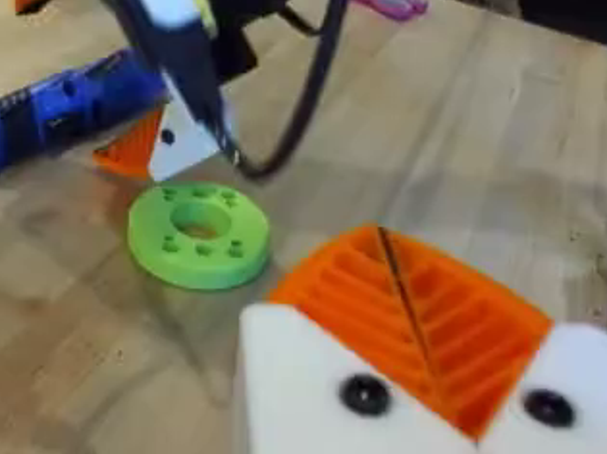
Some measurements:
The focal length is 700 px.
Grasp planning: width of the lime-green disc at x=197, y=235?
approximately 3.4 inches

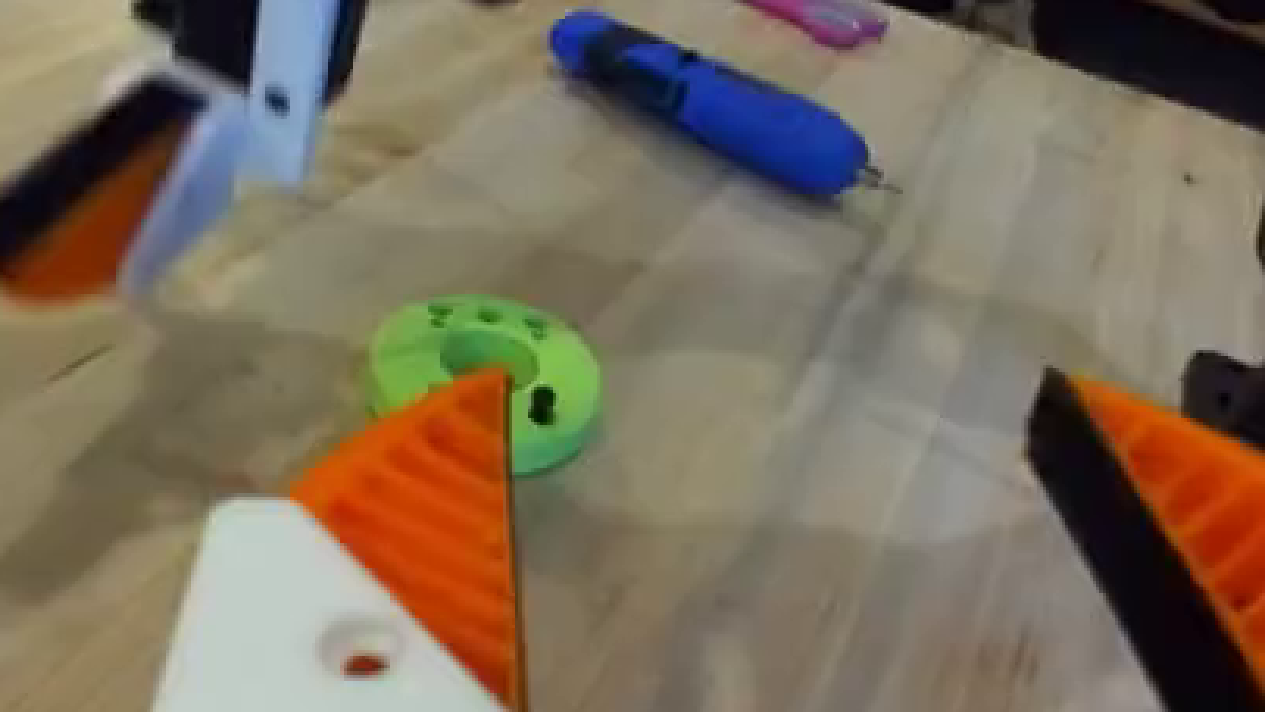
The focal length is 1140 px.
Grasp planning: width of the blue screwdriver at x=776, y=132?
approximately 1.8 inches

